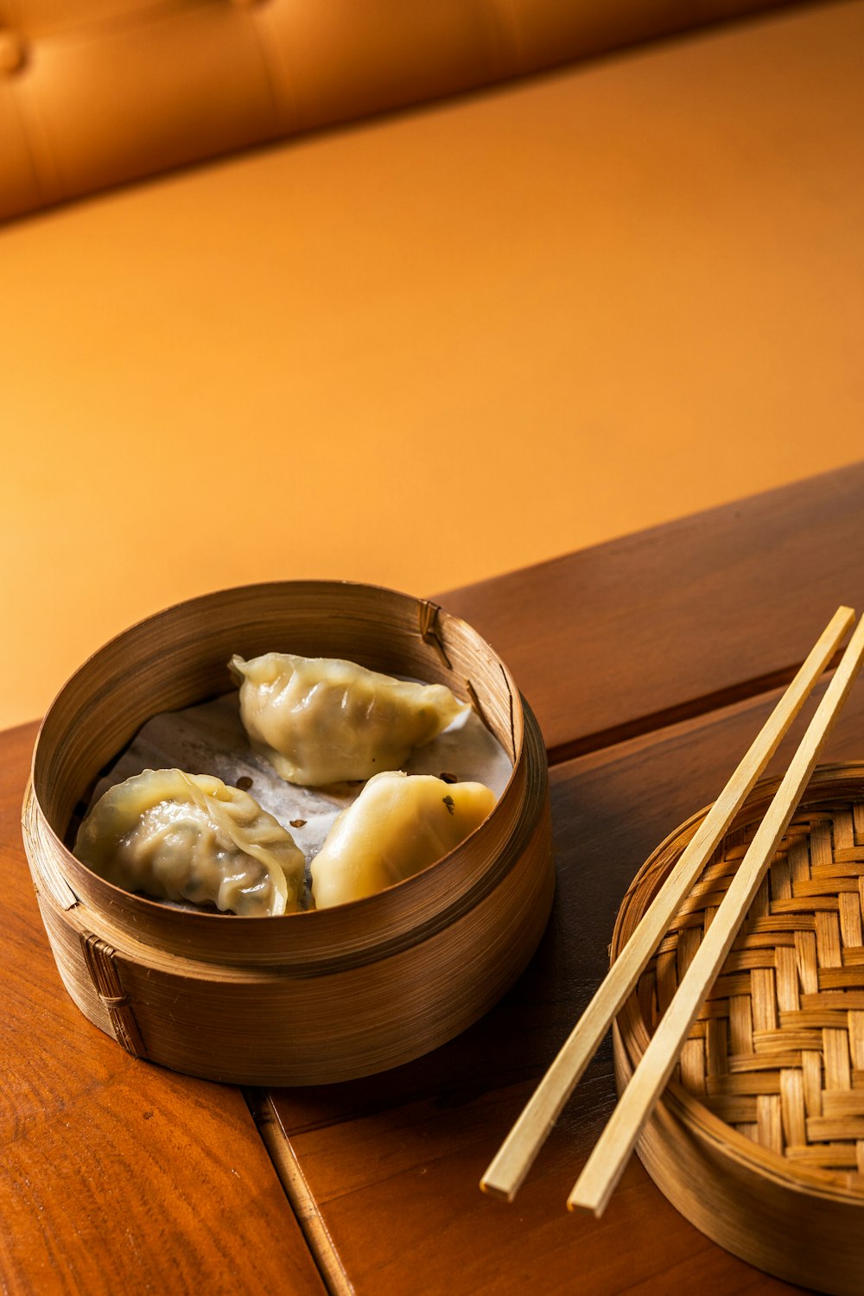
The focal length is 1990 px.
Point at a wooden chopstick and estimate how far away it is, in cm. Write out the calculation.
Position in the image: (651, 930)
Opposite edges: (491, 1194), (848, 608)
Apparent span = sqrt((848 - 491)**2 + (1194 - 608)**2) = 686 px
Real span ~ 18.7 cm
Depth = focal length * real span / apparent span = 1990 * 18.7 / 686 = 54.2 cm
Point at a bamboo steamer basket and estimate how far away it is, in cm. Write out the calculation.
Position in the image: (295, 958)
Opposite edges: (70, 682), (482, 1013)
Apparent span = sqrt((482 - 70)**2 + (1013 - 682)**2) = 528 px
Real span ~ 15.7 cm
Depth = focal length * real span / apparent span = 1990 * 15.7 / 528 = 59.2 cm
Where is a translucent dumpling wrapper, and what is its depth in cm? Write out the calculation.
Position in the image: (337, 717)
Opposite edges: (241, 707), (446, 727)
Apparent span = sqrt((446 - 241)**2 + (727 - 707)**2) = 206 px
Real span ~ 7.0 cm
Depth = focal length * real span / apparent span = 1990 * 7.0 / 206 = 67.6 cm
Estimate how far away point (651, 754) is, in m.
0.697
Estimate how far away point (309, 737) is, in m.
0.669
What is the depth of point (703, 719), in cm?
71.4
